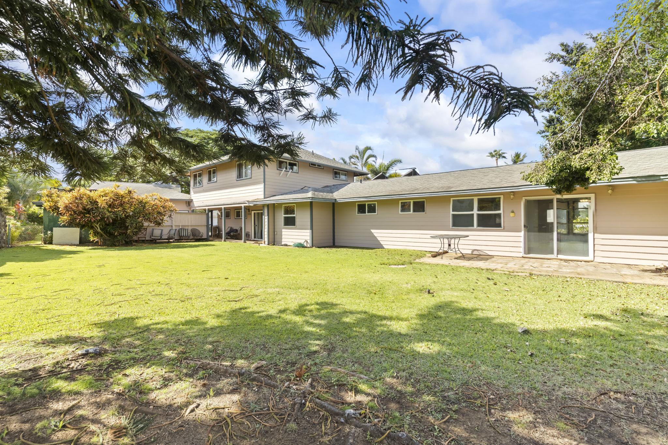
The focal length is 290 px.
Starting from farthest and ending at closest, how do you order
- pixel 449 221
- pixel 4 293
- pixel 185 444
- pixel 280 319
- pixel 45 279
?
pixel 449 221 → pixel 45 279 → pixel 4 293 → pixel 280 319 → pixel 185 444

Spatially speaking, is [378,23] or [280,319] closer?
[378,23]

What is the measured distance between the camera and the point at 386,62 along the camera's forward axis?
6.45ft

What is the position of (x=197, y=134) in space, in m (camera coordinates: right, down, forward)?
(-13.00, -8.39, 27.33)

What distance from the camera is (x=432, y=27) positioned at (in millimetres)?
1726

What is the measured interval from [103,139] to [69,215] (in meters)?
14.5

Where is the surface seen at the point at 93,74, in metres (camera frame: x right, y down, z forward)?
(-2.32, -1.43, 2.77)

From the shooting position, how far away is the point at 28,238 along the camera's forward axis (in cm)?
1617

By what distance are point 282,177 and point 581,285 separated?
563 inches

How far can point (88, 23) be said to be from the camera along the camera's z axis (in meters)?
2.18

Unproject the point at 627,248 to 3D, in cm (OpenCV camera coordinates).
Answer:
(866, 76, 848)

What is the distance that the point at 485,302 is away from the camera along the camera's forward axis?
16.1 ft

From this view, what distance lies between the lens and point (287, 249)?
13.6 meters

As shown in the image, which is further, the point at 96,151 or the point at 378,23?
the point at 96,151

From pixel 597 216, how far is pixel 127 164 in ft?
39.4

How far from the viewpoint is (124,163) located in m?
3.70

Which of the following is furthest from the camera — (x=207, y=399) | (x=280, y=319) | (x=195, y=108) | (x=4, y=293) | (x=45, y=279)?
(x=45, y=279)

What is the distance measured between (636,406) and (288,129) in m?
4.17

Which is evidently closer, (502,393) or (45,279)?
(502,393)

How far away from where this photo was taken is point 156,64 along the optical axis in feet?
9.97

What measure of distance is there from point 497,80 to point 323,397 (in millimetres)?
2441

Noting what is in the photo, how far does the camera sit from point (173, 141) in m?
3.45

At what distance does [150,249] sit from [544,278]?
15.0 metres
